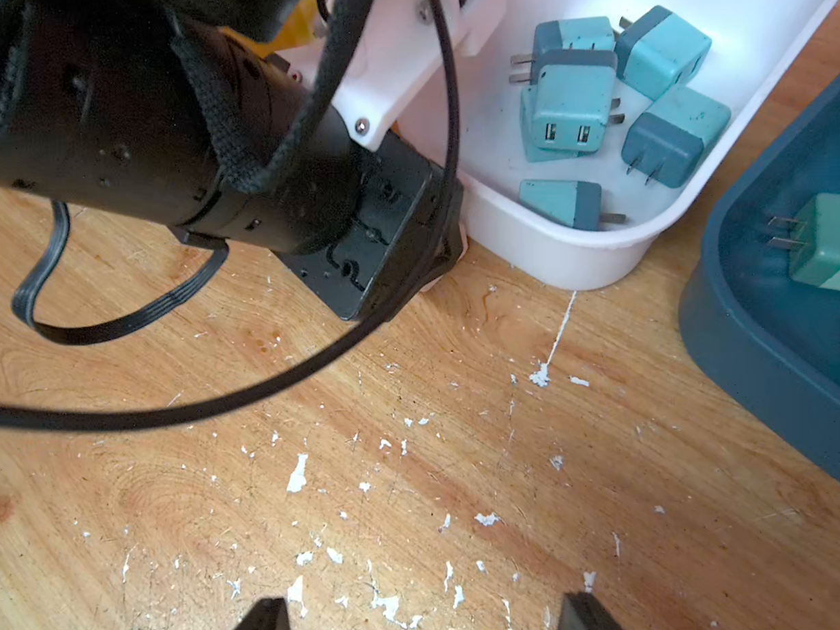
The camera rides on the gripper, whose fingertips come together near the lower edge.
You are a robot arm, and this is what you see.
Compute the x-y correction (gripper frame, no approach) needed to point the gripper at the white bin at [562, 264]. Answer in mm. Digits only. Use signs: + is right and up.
+69, +23
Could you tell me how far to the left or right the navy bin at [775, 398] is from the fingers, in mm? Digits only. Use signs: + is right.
+151
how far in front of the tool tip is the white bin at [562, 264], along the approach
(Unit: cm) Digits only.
16.7
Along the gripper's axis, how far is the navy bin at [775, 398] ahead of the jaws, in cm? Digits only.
10.9
